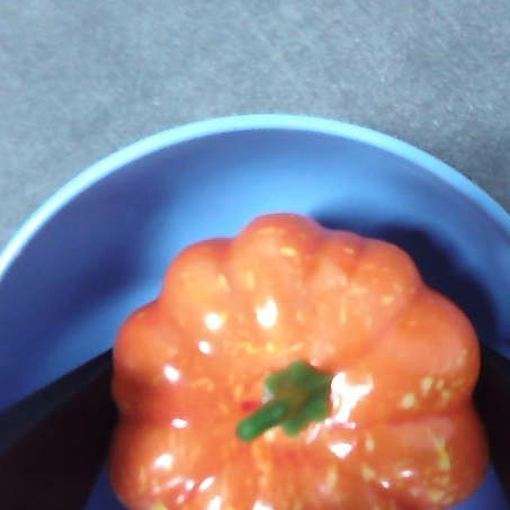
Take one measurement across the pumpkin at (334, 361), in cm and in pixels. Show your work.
Actual span ≈ 7.3 cm
Edges: (114, 361), (479, 361)
Span in pixels = 479 - 114 = 365 px
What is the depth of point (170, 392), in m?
0.097
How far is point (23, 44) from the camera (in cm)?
16.6
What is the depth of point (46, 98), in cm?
16.5
